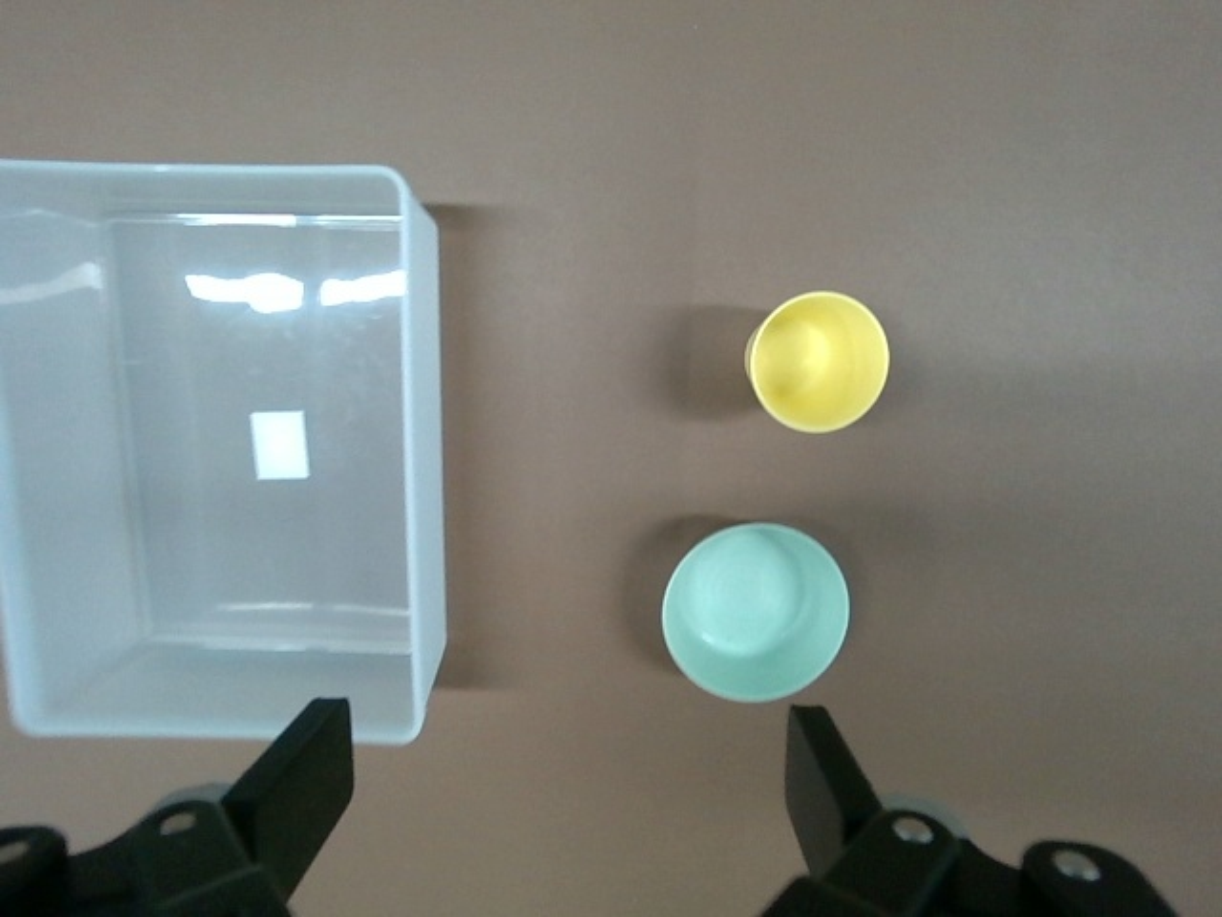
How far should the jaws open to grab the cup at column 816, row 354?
Roughly 89 millimeters.

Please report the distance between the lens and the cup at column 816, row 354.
Roughly 482 millimeters.

